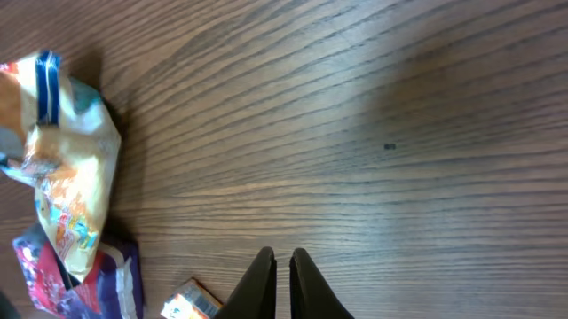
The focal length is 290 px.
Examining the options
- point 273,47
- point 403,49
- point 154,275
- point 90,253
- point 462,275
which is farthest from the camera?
point 154,275

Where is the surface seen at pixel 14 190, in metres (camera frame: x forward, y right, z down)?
(0.374, -0.349, 0.043)

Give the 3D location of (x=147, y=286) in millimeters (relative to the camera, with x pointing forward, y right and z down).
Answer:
(359, -168, 162)

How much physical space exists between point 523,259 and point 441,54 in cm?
14.6

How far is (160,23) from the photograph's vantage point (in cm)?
20.6

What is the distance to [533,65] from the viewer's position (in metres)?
0.145

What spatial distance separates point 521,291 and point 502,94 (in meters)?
0.142

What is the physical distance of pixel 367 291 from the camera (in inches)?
9.54

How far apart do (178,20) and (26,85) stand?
0.402 ft

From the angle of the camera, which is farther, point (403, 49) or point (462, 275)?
point (462, 275)

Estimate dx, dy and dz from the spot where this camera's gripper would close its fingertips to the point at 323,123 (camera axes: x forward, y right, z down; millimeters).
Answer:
(101, 29, -58)

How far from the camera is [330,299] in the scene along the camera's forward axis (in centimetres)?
6.1

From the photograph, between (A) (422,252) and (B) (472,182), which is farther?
(A) (422,252)

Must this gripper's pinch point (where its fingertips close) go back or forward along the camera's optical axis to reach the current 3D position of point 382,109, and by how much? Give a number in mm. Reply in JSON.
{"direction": "forward", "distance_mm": 84}

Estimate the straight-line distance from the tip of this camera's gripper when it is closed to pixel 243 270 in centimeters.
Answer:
20.9

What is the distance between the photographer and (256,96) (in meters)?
0.203

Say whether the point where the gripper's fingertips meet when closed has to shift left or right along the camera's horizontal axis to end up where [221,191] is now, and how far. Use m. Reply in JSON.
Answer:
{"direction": "left", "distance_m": 0.052}

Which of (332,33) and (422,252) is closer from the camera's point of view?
(332,33)

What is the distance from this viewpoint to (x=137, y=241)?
32.6cm

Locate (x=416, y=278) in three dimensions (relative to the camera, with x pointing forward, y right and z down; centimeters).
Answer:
(22.1, 10.5, 9.3)

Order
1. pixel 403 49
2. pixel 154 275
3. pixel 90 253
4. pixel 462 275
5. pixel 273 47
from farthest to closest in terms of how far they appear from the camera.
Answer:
pixel 154 275 → pixel 90 253 → pixel 462 275 → pixel 273 47 → pixel 403 49

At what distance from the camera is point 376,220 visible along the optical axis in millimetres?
212

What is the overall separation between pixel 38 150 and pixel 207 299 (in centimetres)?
21.5

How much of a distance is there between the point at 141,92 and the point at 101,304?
0.233 metres

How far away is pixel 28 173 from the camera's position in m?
0.204

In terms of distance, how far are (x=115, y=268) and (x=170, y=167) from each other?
137 millimetres

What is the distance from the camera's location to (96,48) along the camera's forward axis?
234mm
